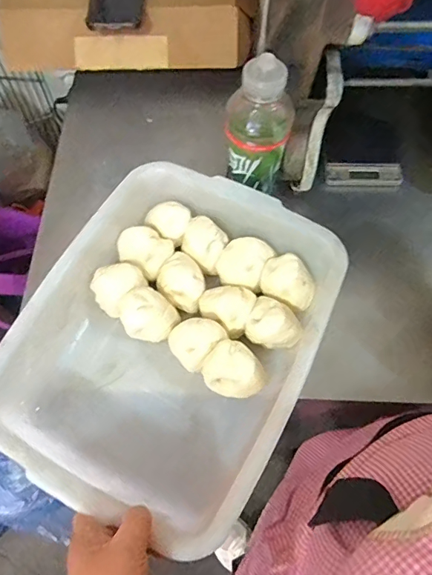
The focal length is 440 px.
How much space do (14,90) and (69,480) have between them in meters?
1.041

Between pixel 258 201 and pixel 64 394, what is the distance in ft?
1.012

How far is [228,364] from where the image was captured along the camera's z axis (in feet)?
1.480

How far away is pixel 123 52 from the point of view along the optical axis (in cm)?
65.6

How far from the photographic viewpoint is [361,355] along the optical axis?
0.534 meters

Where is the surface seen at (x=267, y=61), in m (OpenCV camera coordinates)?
(0.046, -0.206, 0.402)

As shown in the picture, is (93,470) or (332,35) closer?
(332,35)

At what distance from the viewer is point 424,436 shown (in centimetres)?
37.8

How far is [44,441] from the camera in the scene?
0.460 metres

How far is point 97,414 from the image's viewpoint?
49.4 centimetres

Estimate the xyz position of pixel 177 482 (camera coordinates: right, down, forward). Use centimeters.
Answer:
(-4.1, 20.1, 46.0)

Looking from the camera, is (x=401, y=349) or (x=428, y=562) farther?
(x=401, y=349)

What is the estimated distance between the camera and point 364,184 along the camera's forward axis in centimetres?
62.5

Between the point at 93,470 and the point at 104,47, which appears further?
the point at 104,47

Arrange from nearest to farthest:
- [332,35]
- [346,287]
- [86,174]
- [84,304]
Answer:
[332,35] < [84,304] < [346,287] < [86,174]

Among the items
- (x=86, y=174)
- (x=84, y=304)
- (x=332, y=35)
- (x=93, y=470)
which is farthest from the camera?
(x=86, y=174)

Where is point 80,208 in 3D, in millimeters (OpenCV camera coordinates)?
(-189, -110, 611)

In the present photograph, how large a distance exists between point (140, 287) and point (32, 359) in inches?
5.46

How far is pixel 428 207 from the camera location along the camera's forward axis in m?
0.617

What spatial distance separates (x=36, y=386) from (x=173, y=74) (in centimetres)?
49.6

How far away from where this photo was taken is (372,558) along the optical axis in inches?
9.21

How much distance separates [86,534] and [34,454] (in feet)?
0.303

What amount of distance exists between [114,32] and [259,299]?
45.5cm
